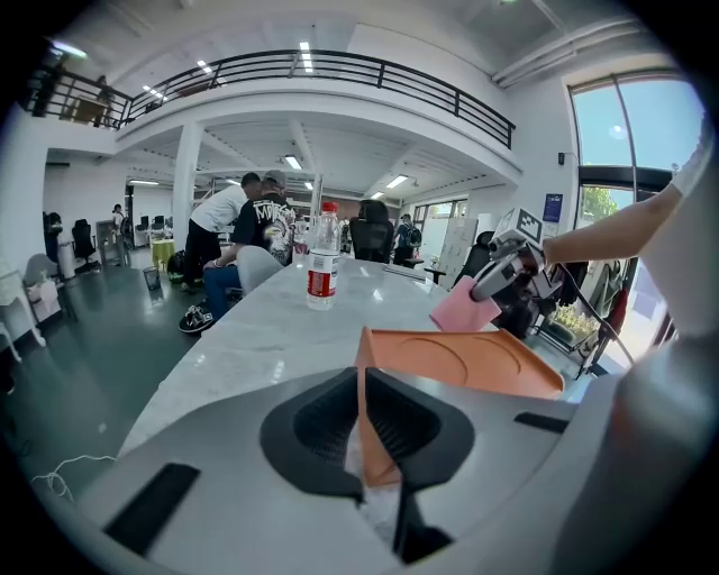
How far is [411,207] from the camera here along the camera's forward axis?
4.983 m

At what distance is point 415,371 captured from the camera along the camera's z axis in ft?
0.494

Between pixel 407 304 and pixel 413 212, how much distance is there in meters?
5.336

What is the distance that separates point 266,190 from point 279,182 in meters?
0.105

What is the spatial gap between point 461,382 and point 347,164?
4710 mm

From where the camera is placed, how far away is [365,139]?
2526mm

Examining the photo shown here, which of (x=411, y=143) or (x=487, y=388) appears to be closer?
(x=487, y=388)

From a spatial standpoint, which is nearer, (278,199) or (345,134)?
(278,199)

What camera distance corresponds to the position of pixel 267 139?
8.350 feet

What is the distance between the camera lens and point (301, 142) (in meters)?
2.574

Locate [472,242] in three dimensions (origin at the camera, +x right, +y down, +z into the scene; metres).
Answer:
(2.226, -0.880, 2.921)

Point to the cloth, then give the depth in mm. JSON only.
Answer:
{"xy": [463, 307], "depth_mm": 259}

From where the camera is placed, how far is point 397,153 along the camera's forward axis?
111.35 inches

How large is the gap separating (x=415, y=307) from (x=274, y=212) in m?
1.006

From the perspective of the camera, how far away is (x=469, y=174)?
9.684 ft

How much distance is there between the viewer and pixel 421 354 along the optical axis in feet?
0.577

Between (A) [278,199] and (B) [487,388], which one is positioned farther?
(A) [278,199]

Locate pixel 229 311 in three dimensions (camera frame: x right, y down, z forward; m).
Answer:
(-0.268, 0.052, 0.300)
